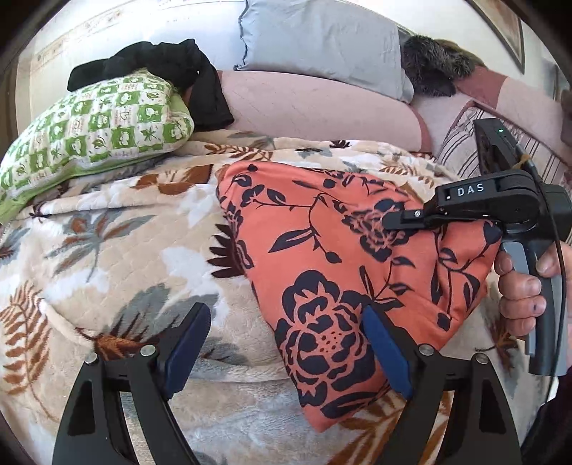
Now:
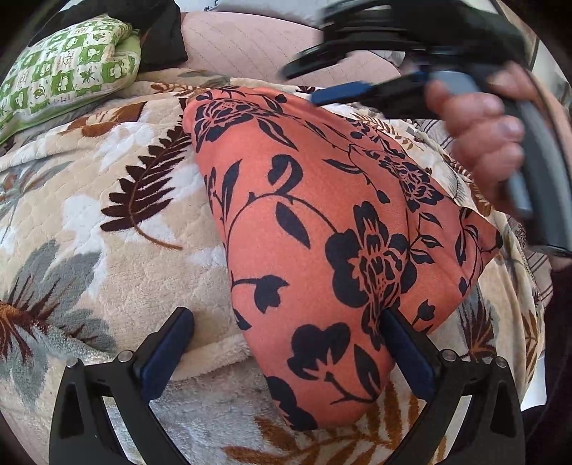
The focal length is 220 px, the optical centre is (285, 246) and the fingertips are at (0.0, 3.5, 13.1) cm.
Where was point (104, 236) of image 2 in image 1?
[217, 281]
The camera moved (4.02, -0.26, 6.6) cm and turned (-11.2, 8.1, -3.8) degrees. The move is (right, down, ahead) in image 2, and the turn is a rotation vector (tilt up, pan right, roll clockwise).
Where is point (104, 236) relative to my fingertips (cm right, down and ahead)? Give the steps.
Same point in image 1: (217, 281)
Lens distortion: too large to triangulate
Depth by eye: about 11.7 cm
Right of the camera: about -12.9 cm
Down from the camera: about -0.7 cm
From the fingertips = (right, down, depth) - fingertips = (-12.9, -0.7, 11.7) - (0.0, 3.5, 13.1) = (-12.9, -4.2, -1.4) cm
Would closing now pinch that exact spot? no
